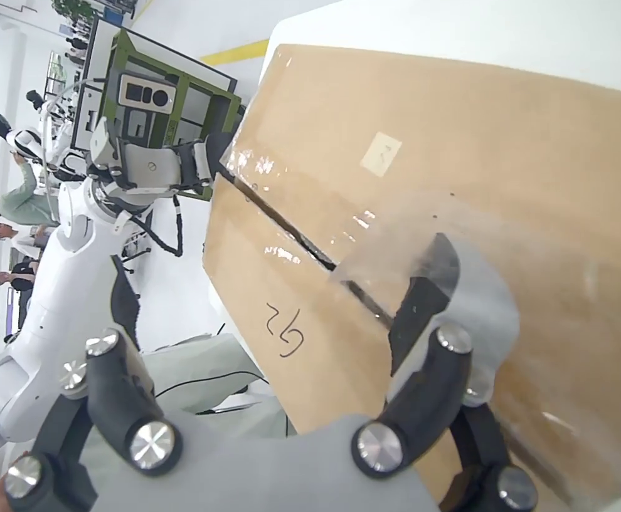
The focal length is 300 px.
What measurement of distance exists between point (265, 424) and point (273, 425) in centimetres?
2.2

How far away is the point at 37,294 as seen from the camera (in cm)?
33.7

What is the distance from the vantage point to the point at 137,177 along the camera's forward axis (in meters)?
0.259

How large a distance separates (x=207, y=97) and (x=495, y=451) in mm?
1852

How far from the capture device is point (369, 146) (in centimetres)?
16.7

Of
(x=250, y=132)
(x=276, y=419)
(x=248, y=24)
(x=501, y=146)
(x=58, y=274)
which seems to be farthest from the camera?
(x=248, y=24)

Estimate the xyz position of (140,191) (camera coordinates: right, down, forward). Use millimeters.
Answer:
(-167, -62, 271)

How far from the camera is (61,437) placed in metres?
0.063

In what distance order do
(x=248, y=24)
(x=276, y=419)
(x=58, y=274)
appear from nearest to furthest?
1. (x=58, y=274)
2. (x=276, y=419)
3. (x=248, y=24)

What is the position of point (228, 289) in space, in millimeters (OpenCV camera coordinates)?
(-79, 32, 278)

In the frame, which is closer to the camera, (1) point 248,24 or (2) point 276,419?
(2) point 276,419

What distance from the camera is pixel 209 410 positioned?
84.1 centimetres

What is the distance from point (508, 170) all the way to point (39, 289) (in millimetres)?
478

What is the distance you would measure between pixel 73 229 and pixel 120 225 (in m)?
0.077

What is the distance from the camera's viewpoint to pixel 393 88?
0.157 metres

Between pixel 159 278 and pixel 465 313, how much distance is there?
9.944 ft

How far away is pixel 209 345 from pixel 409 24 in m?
0.868

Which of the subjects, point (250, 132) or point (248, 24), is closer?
point (250, 132)

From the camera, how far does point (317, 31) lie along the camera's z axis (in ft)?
1.426

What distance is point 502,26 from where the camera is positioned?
267mm

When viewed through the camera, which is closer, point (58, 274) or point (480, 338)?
point (480, 338)

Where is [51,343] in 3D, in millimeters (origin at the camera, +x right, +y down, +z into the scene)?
(-325, 111, 337)

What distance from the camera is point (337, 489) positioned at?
0.171 feet
